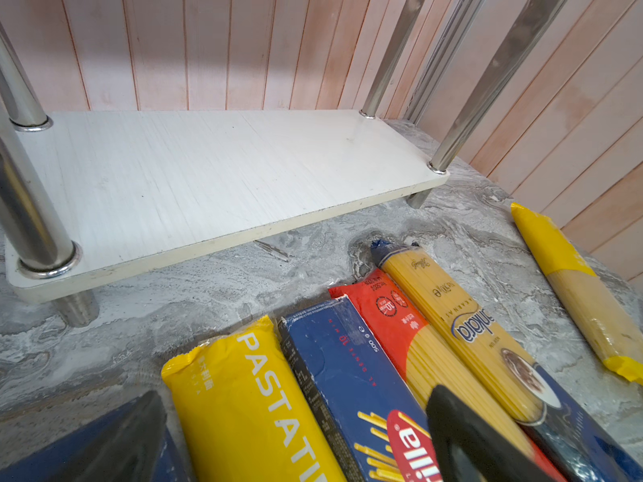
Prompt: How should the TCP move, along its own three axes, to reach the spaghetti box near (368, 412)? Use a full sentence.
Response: In the end effector's frame, the offset from the fingertips to the spaghetti box near (368, 412) is 5 cm to the right, 9 cm down and 5 cm forward.

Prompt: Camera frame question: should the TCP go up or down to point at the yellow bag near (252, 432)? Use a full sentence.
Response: For the fingers to point right at the yellow bag near (252, 432), the wrist-cam view says move down.

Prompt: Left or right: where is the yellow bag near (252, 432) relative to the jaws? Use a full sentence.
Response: To center on the yellow bag near (252, 432), the arm must translate left.

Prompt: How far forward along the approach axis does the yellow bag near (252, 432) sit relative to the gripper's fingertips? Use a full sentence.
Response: The axial distance from the jaws to the yellow bag near (252, 432) is 4 cm.

